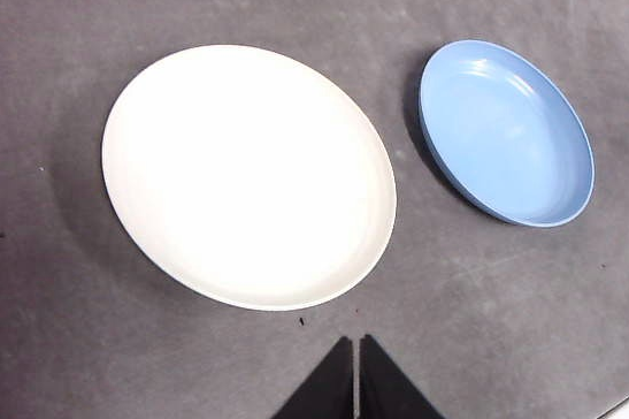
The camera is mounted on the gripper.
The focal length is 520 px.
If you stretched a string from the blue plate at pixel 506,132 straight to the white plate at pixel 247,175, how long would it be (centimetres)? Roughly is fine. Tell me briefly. Roughly 27 cm.
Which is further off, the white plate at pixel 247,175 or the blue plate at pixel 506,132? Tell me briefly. The farther one is the blue plate.
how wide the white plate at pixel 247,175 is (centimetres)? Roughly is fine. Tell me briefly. Roughly 20 cm.
